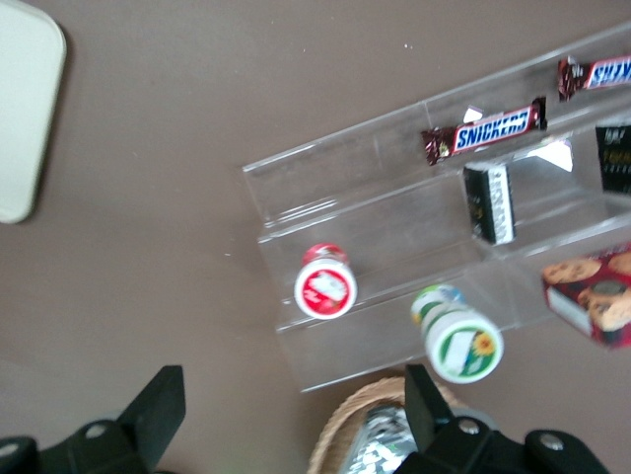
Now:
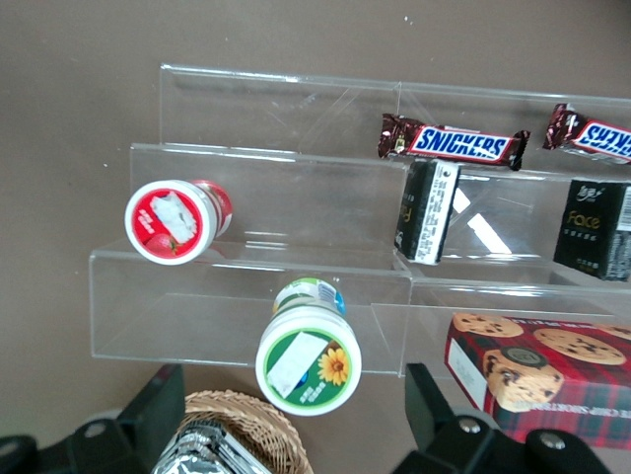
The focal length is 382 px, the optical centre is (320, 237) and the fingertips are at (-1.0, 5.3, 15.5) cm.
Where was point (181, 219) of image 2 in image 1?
[333, 286]
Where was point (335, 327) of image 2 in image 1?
[474, 321]
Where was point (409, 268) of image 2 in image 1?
[495, 250]
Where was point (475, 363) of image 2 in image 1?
[574, 304]
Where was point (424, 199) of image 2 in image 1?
[488, 200]
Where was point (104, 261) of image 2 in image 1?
[289, 330]
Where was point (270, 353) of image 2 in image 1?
[440, 352]
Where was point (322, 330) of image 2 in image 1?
[466, 326]
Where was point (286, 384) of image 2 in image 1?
[457, 366]
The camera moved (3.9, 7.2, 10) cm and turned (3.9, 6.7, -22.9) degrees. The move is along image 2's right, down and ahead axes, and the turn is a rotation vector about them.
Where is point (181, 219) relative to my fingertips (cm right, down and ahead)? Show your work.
In image 1: (333, 286)
Lens distortion: small
Corrected for the turn = (333, 286) rotated by (-3.9, -6.7, 22.9) degrees = (264, 305)
Parallax in y = 305 - 219 = 86 px
Pixels from centre = 305 - 237 = 68 px
Depth = (focal length * move down - pixels from centre * move ahead) / parallax = (382 * 7.2 - 68 * 10) / 86 = (2750.4 - 680) / 86 = 2070.4 / 86 = 24.1 cm
Right of the camera = (x - centre x) * depth / focal length = (181 - 320) * 24.1 / 382 = -8.8 cm
Down from the camera = (y - centre y) * depth / focal length = (219 - 237) * 24.1 / 382 = -1.1 cm
From the fingertips = (right, down, depth) - fingertips = (-8.8, -1.1, 24.1) - (-1.0, 5.3, 15.5) = (-7.8, -6.4, 8.6) cm
Between the fingers? no
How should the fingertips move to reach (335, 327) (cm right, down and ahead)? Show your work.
In image 1: (474, 321)
Lens distortion: small
Corrected for the turn = (474, 321) rotated by (-3.9, -6.7, 22.9) degrees = (379, 389)
Parallax in y = 389 - 327 = 62 px
Pixels from centre = 389 - 237 = 152 px
Depth = (focal length * move down - pixels from centre * move ahead) / parallax = (382 * 7.2 - 152 * 10) / 62 = (2750.4 - 1520) / 62 = 1230.4 / 62 = 19.8 cm
Right of the camera = (x - centre x) * depth / focal length = (335 - 320) * 19.8 / 382 = 0.8 cm
Down from the camera = (y - centre y) * depth / focal length = (327 - 237) * 19.8 / 382 = 4.7 cm
From the fingertips = (right, down, depth) - fingertips = (0.8, 4.7, 19.8) - (-1.0, 5.3, 15.5) = (1.8, -0.6, 4.3) cm
Between the fingers? no
